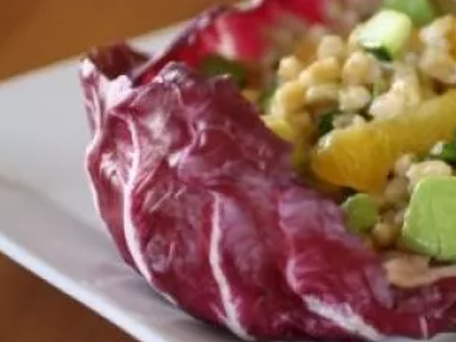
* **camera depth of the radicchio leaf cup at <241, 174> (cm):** 55.2
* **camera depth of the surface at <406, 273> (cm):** 56.7
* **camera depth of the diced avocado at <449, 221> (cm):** 57.5
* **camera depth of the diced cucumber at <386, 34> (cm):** 61.7
